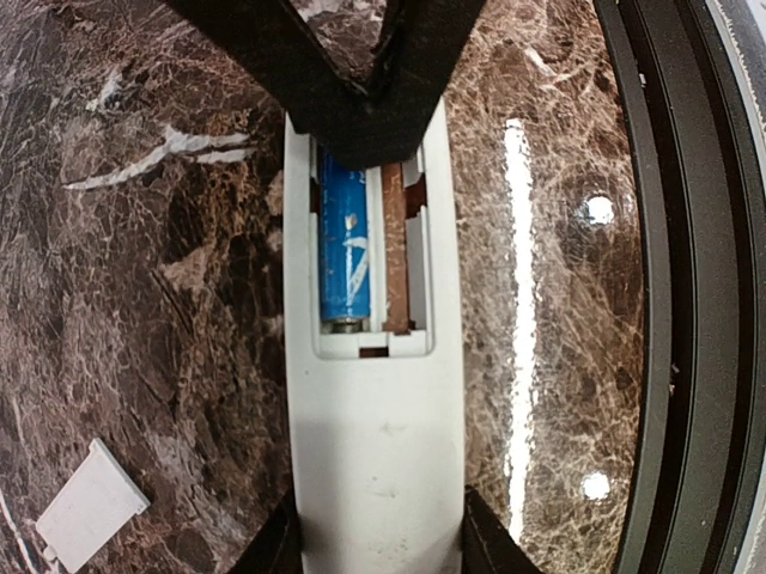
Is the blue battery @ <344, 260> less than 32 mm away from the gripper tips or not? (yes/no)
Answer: No.
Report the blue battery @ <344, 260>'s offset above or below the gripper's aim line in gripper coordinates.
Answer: Up: 59 mm.
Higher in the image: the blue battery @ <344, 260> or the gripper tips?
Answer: The blue battery @ <344, 260>.
